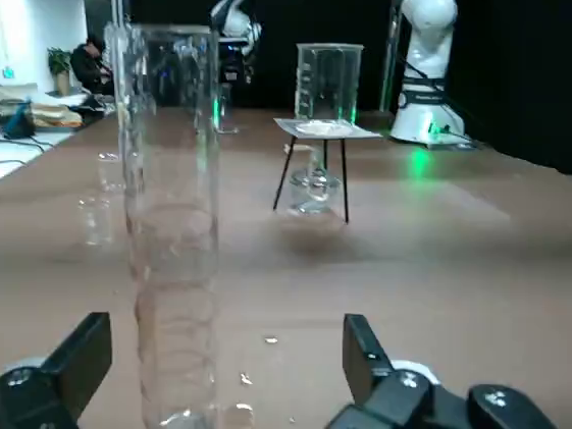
pre-approach gripper alignment for the stand near (325,128) (cm; use signs: + is left and up)	[-10.7, 8.5]
the stand near (325,128) offset from the fingertips along pointing direction (cm)	41.8
the graduated cylinder near (173,234) horizontal side vs hand	left
vertical TCP jog to the graduated cylinder near (173,234) in wrist frame (cm; count up as positive)	4.0
